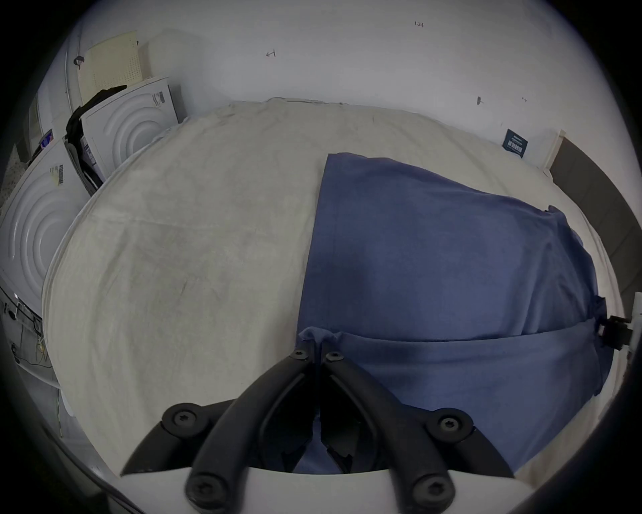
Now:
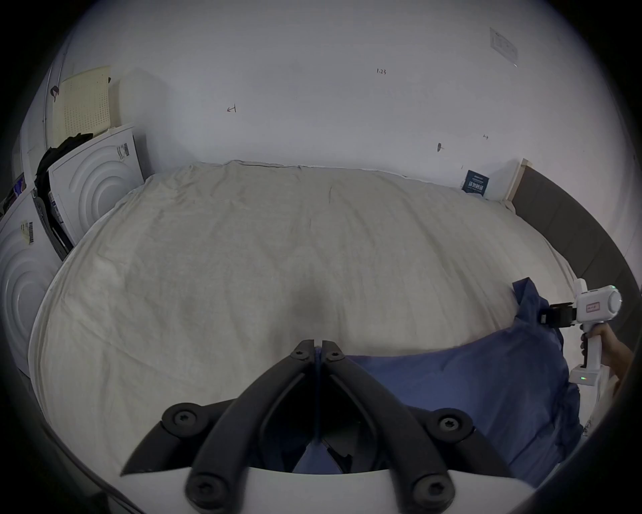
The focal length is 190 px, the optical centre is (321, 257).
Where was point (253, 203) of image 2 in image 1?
[300, 117]
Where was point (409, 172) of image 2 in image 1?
[449, 120]
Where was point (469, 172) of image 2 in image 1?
[509, 131]
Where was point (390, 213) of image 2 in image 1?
[434, 136]
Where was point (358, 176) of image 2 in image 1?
[400, 113]
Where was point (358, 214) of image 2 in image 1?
[404, 130]
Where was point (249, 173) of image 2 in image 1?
[291, 105]
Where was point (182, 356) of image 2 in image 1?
[218, 205]
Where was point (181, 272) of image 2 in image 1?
[227, 154]
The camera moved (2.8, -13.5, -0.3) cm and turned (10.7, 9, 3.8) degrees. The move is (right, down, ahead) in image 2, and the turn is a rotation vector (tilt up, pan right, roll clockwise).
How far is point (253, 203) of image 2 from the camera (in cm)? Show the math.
Match in image 1: (300, 117)
Lens distortion: too large to triangulate
Estimated depth ≈ 44.0 cm
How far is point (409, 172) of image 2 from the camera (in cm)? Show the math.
Match in image 1: (449, 120)
Lens distortion: too large to triangulate
Estimated depth ≈ 81.2 cm
